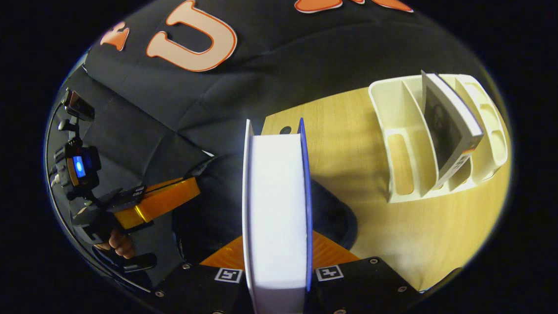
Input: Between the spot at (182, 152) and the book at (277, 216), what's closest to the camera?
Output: book at (277, 216)
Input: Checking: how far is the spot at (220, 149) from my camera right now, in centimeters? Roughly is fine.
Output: 76
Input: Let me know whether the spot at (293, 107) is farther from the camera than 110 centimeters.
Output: no
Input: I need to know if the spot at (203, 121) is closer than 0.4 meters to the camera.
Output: no
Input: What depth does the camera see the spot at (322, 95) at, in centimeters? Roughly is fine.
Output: 60
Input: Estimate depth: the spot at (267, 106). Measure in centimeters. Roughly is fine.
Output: 62
